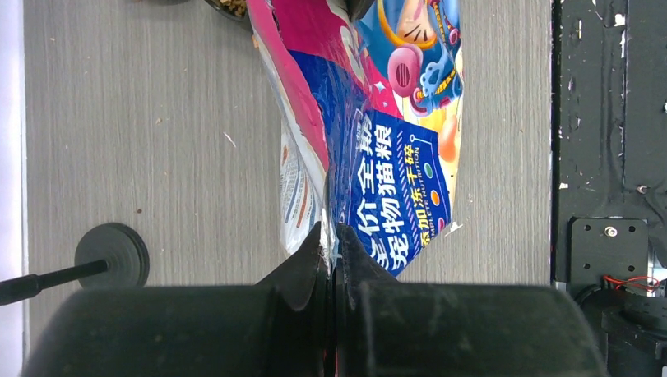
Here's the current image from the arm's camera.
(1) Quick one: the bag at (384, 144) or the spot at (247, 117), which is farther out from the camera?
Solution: The spot at (247, 117)
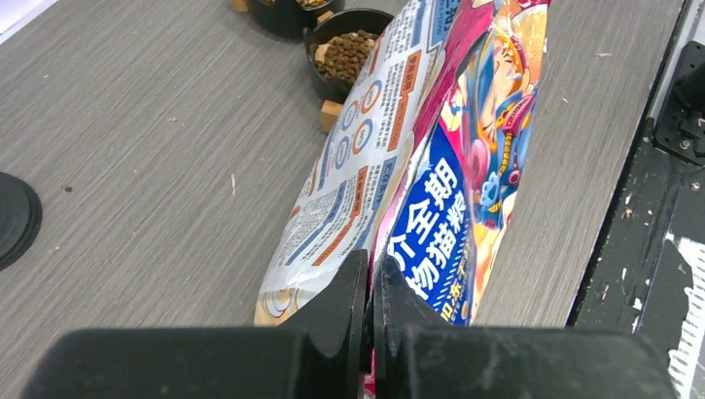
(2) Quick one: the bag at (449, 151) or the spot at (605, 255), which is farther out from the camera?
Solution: The spot at (605, 255)
